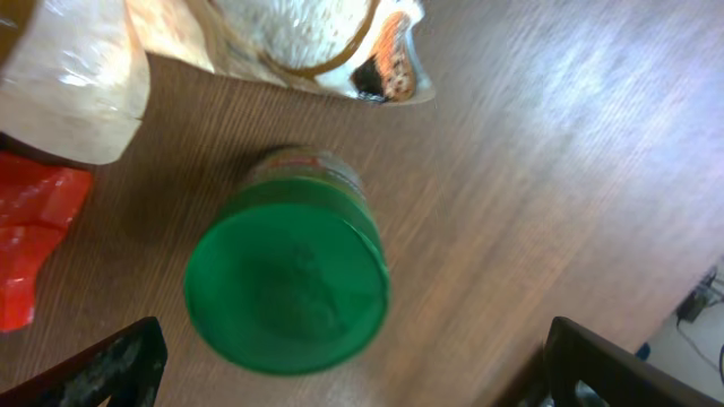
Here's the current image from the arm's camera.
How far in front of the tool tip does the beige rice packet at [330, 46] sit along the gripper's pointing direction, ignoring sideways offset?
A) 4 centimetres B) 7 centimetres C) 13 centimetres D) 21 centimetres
B) 7 centimetres
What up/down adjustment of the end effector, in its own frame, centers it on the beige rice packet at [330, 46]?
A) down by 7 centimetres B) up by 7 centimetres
B) up by 7 centimetres
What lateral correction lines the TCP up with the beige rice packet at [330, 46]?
1 centimetre to the left
